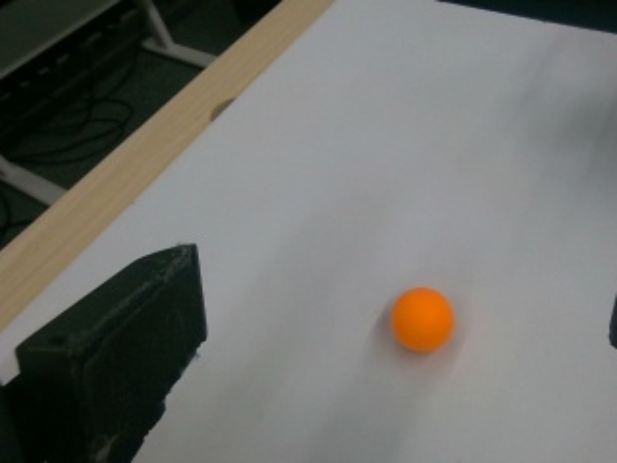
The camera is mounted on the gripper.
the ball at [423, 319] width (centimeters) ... 4.0
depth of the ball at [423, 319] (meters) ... 0.256
